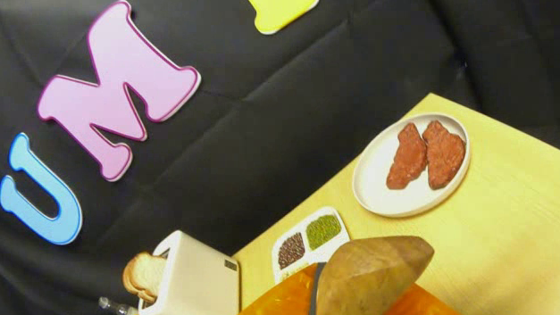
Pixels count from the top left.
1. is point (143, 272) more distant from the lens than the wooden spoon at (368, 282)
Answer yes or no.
yes
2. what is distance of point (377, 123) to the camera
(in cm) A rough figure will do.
I'd say 70 centimetres.
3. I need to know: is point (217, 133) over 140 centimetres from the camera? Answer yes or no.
no
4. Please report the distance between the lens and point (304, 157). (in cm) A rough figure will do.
68 centimetres.
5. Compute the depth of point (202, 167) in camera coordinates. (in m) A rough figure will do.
Around 0.64 metres.
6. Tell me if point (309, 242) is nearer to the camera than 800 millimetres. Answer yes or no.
yes
